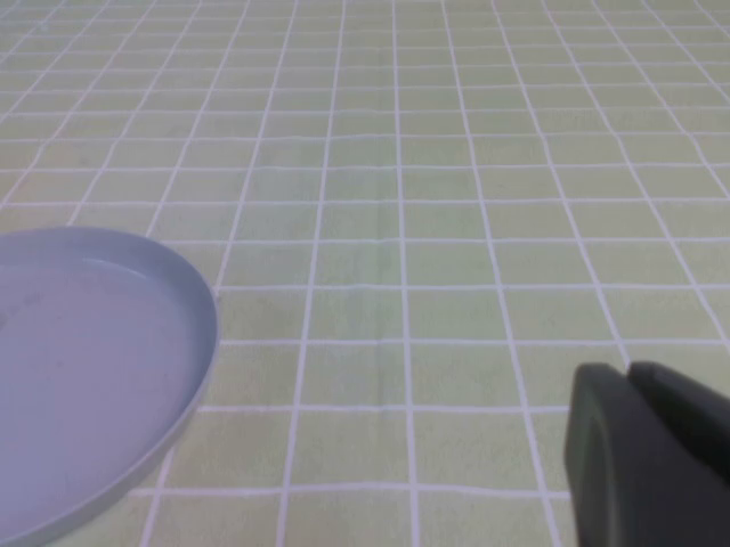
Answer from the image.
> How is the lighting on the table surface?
Soft and fairly even
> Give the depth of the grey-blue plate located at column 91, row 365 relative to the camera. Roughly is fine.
~31 centimetres
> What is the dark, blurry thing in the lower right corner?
Part of the gripper
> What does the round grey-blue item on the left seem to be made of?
It seems to be made of smooth, hard plastic.
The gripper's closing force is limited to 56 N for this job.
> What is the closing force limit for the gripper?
56 N
